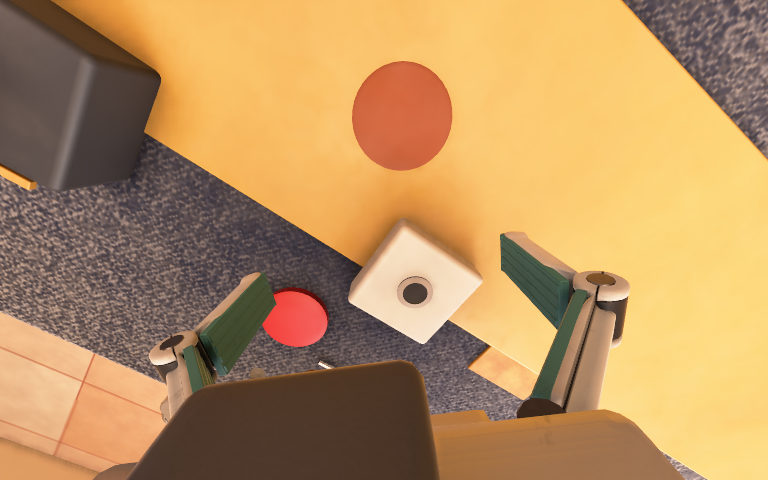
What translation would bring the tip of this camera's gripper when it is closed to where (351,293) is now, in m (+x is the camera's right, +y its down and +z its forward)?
(-0.029, 0.030, 0.078)

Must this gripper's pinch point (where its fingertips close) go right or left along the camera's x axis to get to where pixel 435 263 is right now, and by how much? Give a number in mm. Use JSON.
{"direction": "right", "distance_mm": 45}

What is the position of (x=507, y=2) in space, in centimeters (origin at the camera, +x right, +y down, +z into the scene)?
(8.7, -16.7, 19.3)

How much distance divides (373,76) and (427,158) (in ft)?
0.24

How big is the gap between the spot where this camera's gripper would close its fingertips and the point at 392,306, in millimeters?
90

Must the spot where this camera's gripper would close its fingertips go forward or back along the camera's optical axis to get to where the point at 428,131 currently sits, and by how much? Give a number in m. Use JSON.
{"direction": "forward", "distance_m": 0.050}

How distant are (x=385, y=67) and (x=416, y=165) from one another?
76 millimetres

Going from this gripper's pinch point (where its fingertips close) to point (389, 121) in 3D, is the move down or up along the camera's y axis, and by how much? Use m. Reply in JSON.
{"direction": "up", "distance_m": 0.113}

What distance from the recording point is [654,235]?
254mm

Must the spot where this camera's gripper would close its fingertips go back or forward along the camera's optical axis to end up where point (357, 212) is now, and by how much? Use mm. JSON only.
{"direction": "forward", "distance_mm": 76}

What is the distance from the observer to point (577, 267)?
266 mm

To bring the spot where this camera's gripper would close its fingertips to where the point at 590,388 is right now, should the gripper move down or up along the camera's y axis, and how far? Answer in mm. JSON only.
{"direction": "down", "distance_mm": 21}

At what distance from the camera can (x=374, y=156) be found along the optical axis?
0.750 ft

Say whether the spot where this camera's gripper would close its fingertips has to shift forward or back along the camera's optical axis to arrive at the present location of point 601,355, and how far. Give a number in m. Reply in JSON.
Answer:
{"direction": "back", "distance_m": 0.090}

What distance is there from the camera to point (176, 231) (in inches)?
10.36

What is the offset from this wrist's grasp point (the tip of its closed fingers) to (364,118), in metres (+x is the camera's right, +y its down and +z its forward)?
(-0.014, -0.115, 0.047)

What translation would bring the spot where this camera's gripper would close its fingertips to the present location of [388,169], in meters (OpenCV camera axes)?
(0.005, -0.079, 0.063)

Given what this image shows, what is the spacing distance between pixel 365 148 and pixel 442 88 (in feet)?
0.24

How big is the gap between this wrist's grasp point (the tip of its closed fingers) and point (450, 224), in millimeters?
106

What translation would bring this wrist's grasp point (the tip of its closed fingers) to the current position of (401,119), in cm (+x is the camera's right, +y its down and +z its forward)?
(1.5, -11.4, 4.7)
